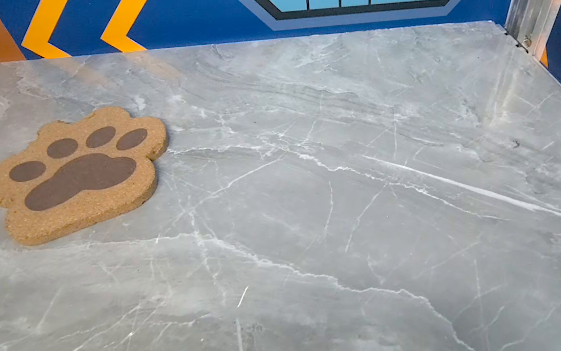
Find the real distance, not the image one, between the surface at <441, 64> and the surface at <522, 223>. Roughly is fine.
191 millimeters
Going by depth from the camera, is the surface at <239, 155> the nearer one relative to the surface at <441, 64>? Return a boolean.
True
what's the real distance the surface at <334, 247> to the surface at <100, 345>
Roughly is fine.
129 millimeters
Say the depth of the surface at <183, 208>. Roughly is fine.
257 millimeters
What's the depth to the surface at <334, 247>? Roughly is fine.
216 millimeters
